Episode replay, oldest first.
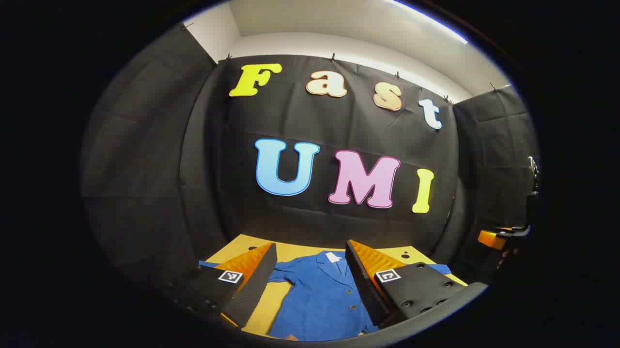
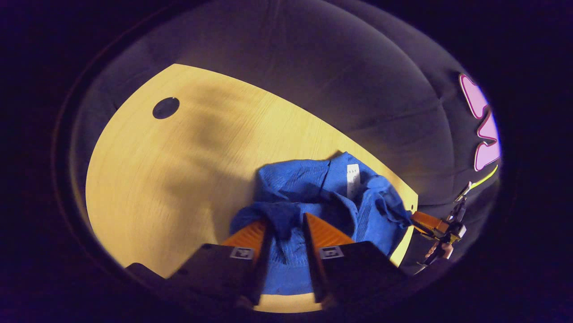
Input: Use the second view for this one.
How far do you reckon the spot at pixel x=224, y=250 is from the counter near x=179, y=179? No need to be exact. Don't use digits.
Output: Sixteen centimetres.
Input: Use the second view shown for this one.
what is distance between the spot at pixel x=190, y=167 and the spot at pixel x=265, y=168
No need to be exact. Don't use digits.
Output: Eleven centimetres.
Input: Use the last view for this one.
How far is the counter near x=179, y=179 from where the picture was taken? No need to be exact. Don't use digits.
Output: Seventeen centimetres.
